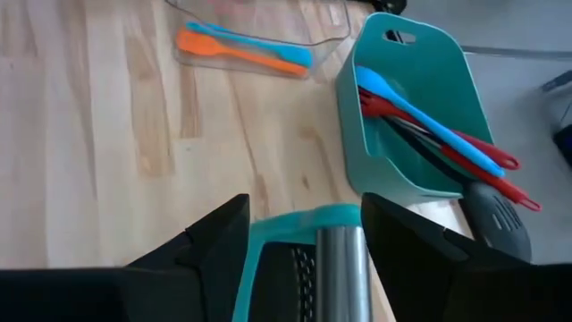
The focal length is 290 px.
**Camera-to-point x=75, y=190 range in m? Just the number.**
0.317

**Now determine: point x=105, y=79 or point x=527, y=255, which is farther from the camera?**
point x=105, y=79

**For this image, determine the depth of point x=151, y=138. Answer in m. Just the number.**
0.364

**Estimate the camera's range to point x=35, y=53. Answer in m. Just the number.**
0.357

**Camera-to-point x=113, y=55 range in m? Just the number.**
0.389

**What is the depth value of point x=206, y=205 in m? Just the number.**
0.355

